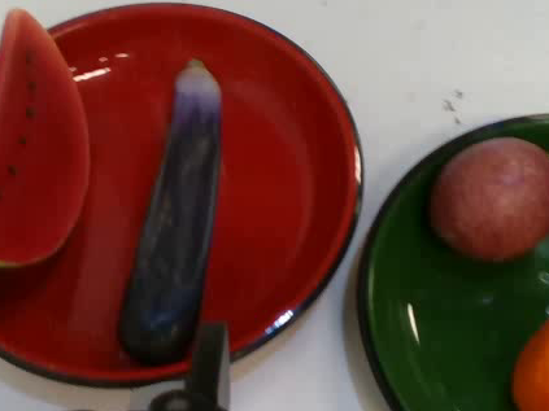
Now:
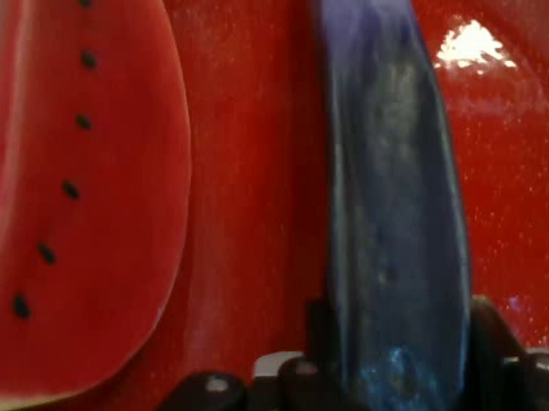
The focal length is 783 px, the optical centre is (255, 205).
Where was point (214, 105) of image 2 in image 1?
[106, 151]
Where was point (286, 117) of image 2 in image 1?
[143, 159]
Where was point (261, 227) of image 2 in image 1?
[121, 215]
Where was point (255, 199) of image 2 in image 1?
[120, 200]
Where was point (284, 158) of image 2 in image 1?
[139, 180]
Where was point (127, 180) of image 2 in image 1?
[44, 175]
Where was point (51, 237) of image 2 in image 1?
out of view
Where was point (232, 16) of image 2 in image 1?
[123, 106]
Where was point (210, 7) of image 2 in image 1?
[111, 101]
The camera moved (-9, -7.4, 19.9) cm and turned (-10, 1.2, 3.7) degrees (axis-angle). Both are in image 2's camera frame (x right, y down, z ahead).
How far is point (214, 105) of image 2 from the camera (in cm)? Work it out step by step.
Match in image 1: (106, 151)
Lens distortion: small
With the camera's turn undone = (106, 151) rotated by (10, -1.2, -3.7) degrees = (77, 21)
Disparity in x = 77 - 214 = -137 px
Pixels from centre = 77 - 255 = -178 px
Depth = (focal length * move right - pixels from centre * move ahead) / disparity = (783 * (-9) - (-178) * 19.9) / (-137) = (-7047 - (-3542.2)) / (-137) = -3504.8 / (-137) = 25.6 cm
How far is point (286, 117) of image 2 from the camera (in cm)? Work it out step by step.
Match in image 1: (143, 159)
Lens distortion: small
With the camera's turn undone = (143, 159) rotated by (10, -1.2, -3.7) degrees = (116, 27)
Disparity in x = 116 - 286 = -170 px
Pixels from centre = 116 - 255 = -139 px
Depth = (focal length * move right - pixels from centre * move ahead) / disparity = (783 * (-9) - (-139) * 19.9) / (-170) = (-7047 - (-2766.1)) / (-170) = -4280.9 / (-170) = 25.2 cm
